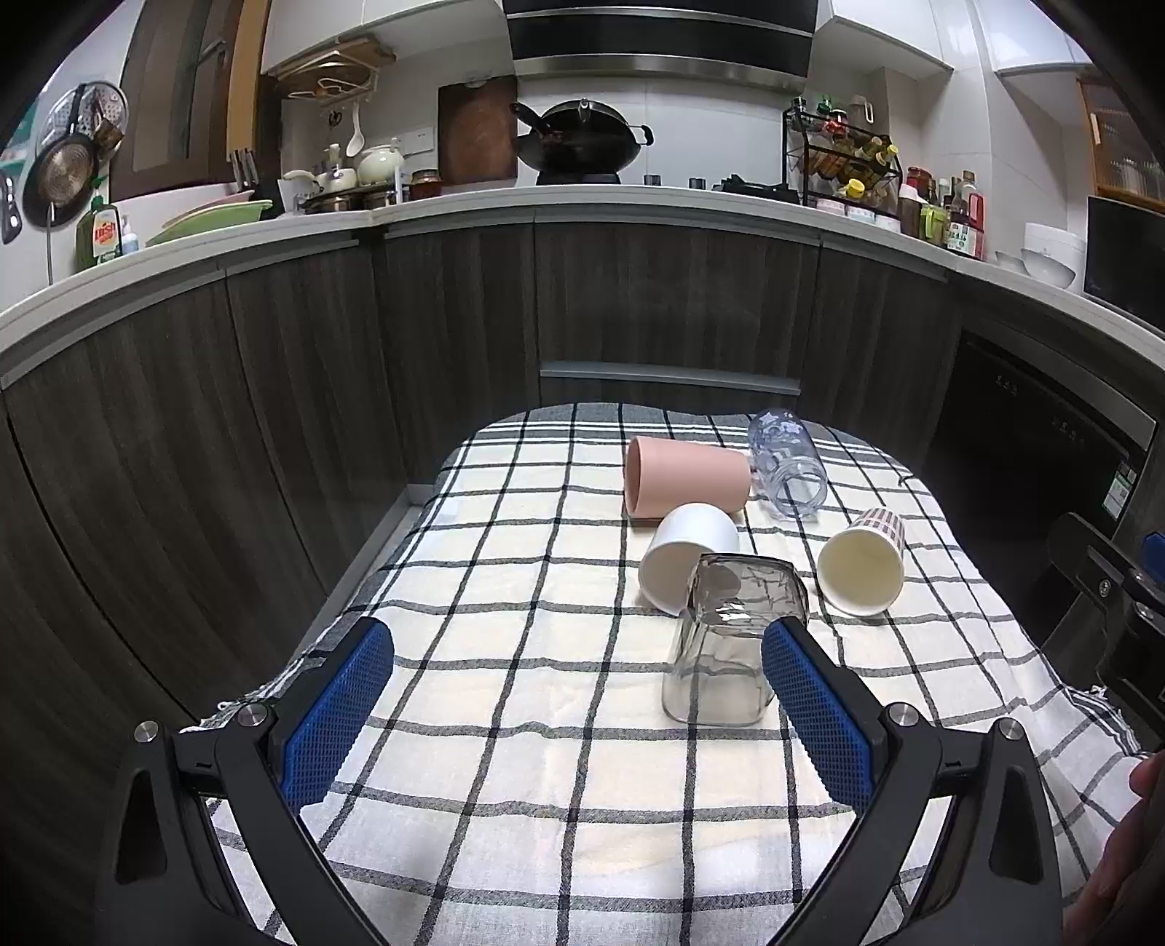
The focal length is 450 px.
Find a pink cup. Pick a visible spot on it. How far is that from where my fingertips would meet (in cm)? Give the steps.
Where the fingertips would meet: pixel (577, 610), depth ~ 13.1 cm
Pink cup: pixel (665, 474), depth ~ 36.7 cm
Forward = object depth - fingertip depth = 36.7 - 13.1 = 23.6 cm
Right of the fingertips ~ 7.2 cm
Down from the fingertips ~ -5.1 cm
Straight-line distance = sqrt(forward**2 + right**2 + down**2) = sqrt(23.6**2 + 7.2**2 + (-5.1)**2) = 25.2 cm
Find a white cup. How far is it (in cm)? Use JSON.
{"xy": [859, 563], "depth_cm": 29.2}
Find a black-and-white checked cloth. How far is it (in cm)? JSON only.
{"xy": [515, 793], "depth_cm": 19.8}
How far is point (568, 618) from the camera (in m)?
0.307
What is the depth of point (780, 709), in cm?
23.6
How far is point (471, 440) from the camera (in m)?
0.540
